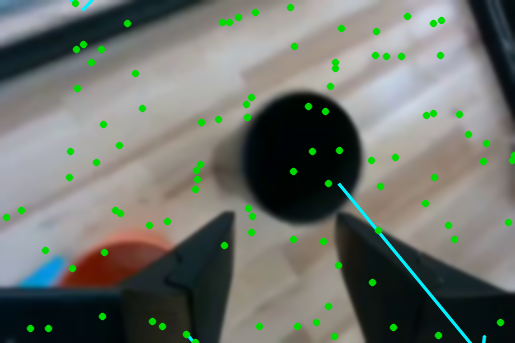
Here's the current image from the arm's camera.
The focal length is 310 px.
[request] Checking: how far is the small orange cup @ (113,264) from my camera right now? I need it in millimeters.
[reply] 168 mm
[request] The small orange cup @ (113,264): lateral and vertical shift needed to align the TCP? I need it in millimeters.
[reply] 92 mm to the left, 49 mm down
